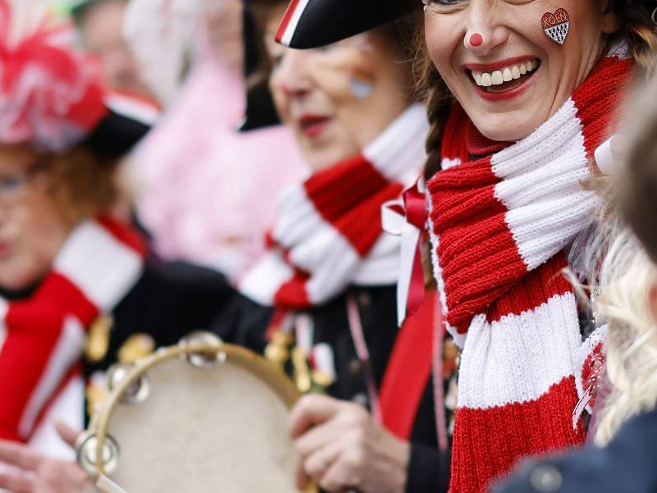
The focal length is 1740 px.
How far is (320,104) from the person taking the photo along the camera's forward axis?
12.6 ft

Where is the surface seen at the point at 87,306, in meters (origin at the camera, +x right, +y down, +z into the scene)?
(-0.57, 0.14, 4.17)

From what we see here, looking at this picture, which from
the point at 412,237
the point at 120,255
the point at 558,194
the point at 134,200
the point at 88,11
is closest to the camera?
the point at 558,194

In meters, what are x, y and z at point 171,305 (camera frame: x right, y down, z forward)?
(-0.38, 0.14, 4.23)

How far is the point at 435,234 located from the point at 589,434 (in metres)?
0.44

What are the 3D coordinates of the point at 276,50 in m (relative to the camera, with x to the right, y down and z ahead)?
(-0.12, -0.45, 3.96)

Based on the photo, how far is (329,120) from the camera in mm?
3848

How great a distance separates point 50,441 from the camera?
413 centimetres

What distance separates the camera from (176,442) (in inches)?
137

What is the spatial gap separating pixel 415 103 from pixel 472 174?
3.11 feet

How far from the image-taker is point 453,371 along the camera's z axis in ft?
10.9

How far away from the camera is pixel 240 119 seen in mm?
5216

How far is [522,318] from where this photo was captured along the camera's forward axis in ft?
9.25

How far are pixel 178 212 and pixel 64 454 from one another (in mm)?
1925

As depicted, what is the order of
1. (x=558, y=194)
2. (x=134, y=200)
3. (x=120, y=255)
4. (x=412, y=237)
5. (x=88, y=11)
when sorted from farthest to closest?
(x=88, y=11) > (x=134, y=200) > (x=120, y=255) > (x=412, y=237) > (x=558, y=194)

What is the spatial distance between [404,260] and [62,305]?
1084 millimetres

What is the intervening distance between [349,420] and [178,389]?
17.5 inches

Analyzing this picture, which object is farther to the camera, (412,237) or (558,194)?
(412,237)

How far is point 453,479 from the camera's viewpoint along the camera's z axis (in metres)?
2.91

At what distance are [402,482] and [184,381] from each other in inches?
21.7

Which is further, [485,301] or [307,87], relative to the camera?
[307,87]

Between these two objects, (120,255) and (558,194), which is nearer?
(558,194)

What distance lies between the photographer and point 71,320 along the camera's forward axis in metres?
4.13
